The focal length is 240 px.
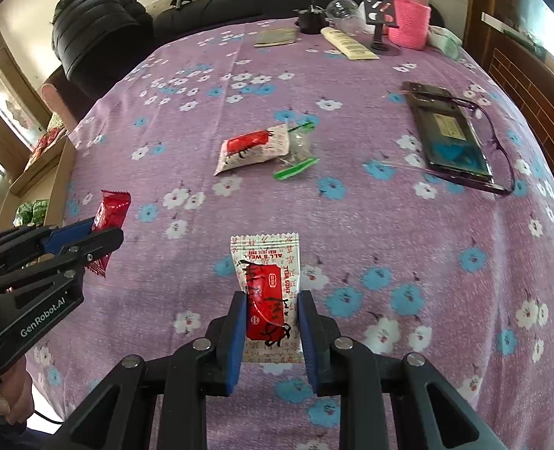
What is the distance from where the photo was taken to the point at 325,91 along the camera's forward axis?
25.0 cm

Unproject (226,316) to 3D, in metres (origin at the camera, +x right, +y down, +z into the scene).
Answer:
(-0.021, 0.038, 0.093)

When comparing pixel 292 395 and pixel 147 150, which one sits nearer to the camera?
pixel 292 395

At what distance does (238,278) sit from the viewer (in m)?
0.12

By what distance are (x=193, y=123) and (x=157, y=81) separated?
23.6 centimetres

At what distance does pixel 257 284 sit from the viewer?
12.0 cm

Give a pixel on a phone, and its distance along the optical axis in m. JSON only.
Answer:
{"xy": [452, 136], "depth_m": 0.181}

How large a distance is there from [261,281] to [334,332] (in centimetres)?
4.9

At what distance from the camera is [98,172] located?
9.99 inches

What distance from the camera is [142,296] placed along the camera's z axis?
0.16 metres

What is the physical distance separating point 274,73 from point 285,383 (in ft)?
1.15

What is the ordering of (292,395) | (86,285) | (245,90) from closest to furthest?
(292,395), (86,285), (245,90)

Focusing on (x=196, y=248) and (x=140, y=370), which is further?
(x=196, y=248)

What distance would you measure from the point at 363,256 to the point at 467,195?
0.380ft

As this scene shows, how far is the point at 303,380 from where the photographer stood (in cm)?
11.7

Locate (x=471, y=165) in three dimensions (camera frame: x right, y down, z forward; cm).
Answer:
(17.9, -5.7, 16.0)

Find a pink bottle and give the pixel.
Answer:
[412,16]

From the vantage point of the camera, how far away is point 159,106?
0.989 ft

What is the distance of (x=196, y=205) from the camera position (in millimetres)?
193

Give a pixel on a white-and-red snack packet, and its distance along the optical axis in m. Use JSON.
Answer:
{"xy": [268, 280], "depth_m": 0.122}
